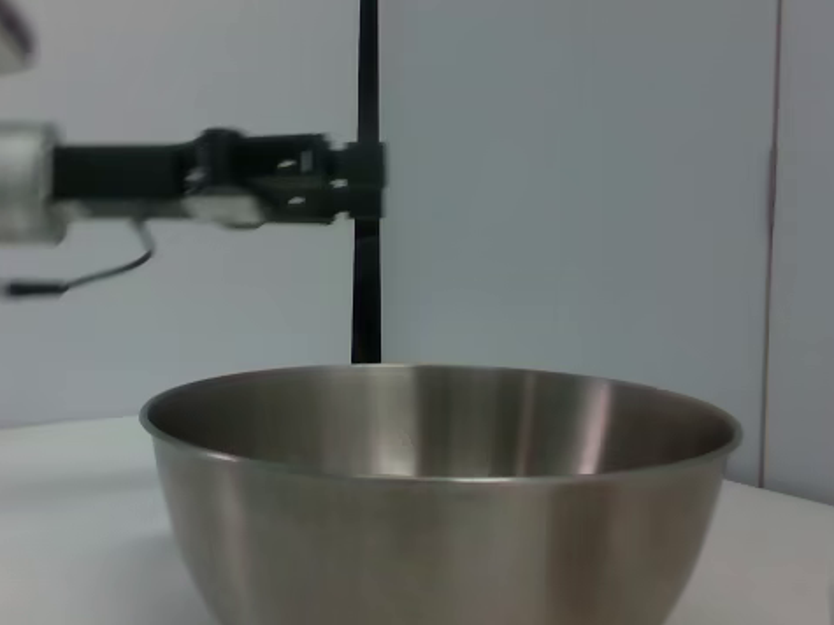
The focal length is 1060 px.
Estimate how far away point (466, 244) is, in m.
0.871
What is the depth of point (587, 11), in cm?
74.8
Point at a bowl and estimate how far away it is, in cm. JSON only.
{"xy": [411, 534], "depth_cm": 30.3}
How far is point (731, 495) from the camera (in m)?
0.652
